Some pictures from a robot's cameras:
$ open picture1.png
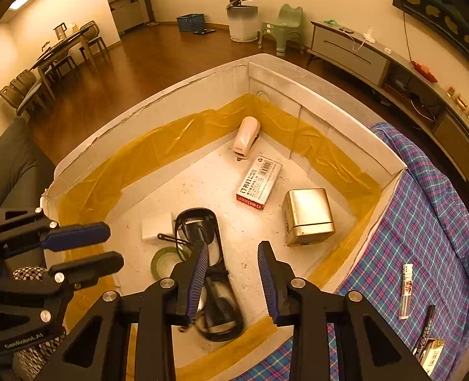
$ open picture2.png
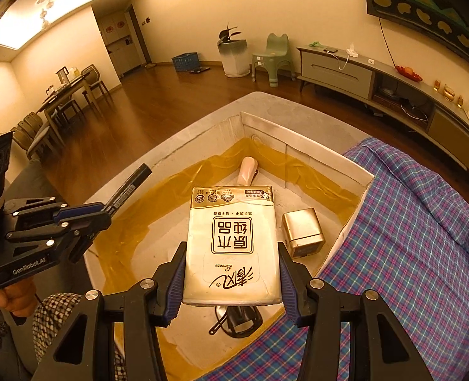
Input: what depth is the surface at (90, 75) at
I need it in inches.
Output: 90
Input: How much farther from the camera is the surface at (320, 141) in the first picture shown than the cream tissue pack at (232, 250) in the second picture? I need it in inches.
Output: 4
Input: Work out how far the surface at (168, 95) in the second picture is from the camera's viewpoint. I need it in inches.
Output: 81
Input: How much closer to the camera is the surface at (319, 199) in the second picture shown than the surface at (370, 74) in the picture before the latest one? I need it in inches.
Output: 25
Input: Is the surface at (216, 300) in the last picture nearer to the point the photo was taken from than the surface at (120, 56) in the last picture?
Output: yep
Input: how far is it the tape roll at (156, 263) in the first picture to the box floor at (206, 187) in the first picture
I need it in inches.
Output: 5
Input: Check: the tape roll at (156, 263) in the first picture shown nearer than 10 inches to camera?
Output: yep
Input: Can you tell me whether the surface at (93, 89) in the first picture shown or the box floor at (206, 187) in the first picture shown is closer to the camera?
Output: box floor at (206, 187) in the first picture shown
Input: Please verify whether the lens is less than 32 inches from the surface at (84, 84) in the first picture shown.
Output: nope
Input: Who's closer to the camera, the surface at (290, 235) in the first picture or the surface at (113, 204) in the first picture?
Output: surface at (290, 235) in the first picture
